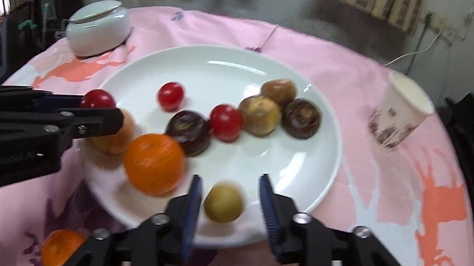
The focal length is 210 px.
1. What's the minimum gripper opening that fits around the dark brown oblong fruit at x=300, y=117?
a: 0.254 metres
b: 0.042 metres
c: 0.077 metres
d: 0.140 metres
b
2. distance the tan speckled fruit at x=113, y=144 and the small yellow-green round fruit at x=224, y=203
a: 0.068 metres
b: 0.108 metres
b
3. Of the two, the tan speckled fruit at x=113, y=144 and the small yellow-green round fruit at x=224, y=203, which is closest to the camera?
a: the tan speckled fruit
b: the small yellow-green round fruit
b
